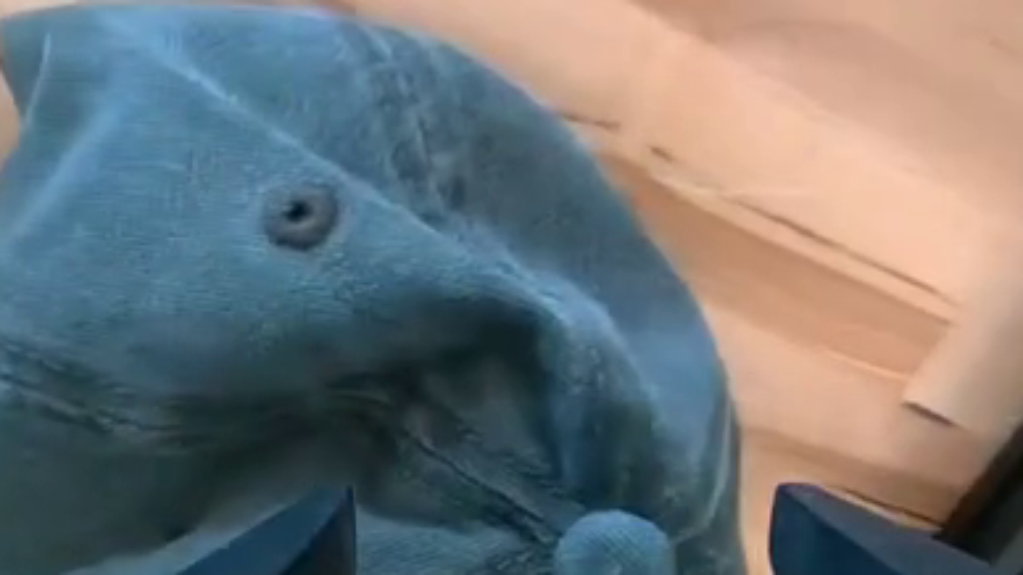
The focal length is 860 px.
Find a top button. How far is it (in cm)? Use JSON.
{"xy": [615, 565], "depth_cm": 13.0}
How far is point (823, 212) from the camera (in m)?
0.173
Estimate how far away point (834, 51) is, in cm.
16.3
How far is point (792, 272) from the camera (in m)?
0.178
